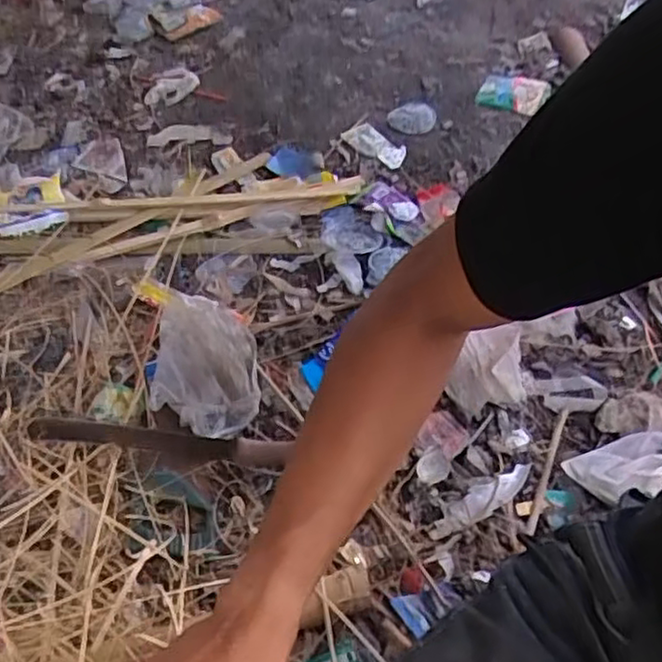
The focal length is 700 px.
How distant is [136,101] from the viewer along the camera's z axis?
134.0 cm

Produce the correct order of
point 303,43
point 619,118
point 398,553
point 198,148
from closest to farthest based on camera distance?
point 619,118 < point 398,553 < point 198,148 < point 303,43

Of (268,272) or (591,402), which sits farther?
(268,272)

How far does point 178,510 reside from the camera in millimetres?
797

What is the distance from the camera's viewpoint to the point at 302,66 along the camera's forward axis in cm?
136.2

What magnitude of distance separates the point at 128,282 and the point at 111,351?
143 mm

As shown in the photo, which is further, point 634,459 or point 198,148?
point 198,148

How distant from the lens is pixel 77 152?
4.203ft

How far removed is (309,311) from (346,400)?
54.1 cm

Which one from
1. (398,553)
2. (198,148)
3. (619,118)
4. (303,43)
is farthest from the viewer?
(303,43)

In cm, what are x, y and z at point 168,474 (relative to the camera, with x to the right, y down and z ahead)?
(-19.9, 17.4, 84.4)

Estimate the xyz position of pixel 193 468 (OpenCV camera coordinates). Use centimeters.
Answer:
(-16.9, 16.9, 85.1)

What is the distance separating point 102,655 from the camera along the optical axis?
64.0 cm

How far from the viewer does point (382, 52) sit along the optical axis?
1.365 meters

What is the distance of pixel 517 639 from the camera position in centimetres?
44.4

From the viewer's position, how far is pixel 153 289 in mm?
1037

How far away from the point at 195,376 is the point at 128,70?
30.62 inches

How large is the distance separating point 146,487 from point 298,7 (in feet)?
3.661

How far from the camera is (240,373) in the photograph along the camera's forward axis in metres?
0.933

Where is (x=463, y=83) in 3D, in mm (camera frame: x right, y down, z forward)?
(248, -465, 1319)

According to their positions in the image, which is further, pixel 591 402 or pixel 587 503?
pixel 591 402

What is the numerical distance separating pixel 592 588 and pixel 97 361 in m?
0.712

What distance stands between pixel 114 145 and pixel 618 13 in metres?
1.084
